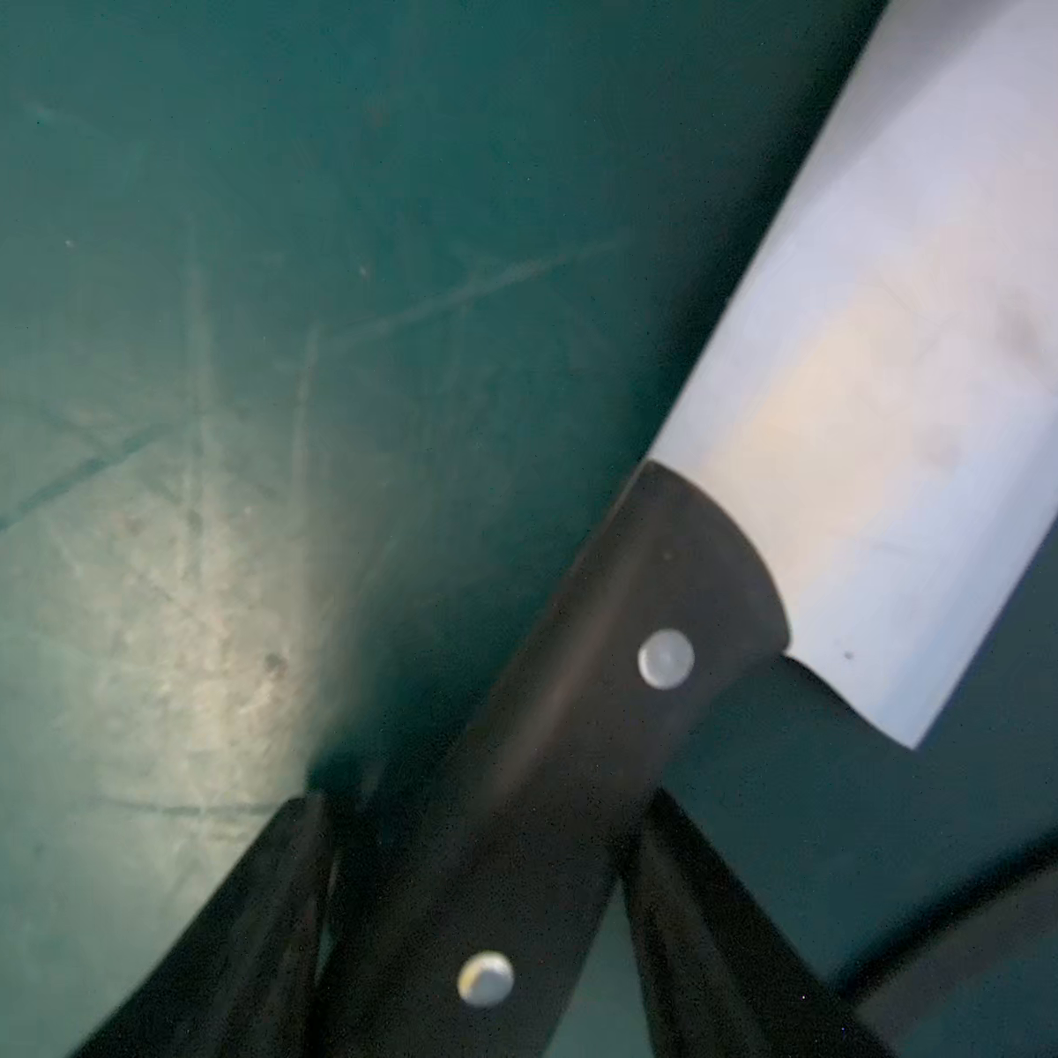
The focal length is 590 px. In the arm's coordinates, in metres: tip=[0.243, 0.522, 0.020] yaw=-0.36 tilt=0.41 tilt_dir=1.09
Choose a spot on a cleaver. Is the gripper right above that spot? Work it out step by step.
Cleaver: at (827, 523)
Going straight down, the gripper lands at: (485, 862)
Offset right in the image: about 0.047 m
Offset up in the image: about 0.051 m
Image right, in the arm's axes = (cos(yaw), sin(yaw)) = (cos(-0.36), sin(-0.36)) = (0.936, -0.352)
Image up, in the arm's axes = (-sin(yaw), cos(yaw)) = (0.352, 0.936)
Move = offset right * image right + offset up * image up = 0.047 * (0.936, -0.352) + 0.051 * (0.352, 0.936) = (0.062, 0.031) m
Goal = tip + move = (0.243, 0.522) + (0.062, 0.031) = (0.305, 0.553) m
Distance to move = sqrt(0.062^2 + 0.031^2) = 0.069 m
Lined up (within 0.02 m)? 0.069 >= 0.02, so no
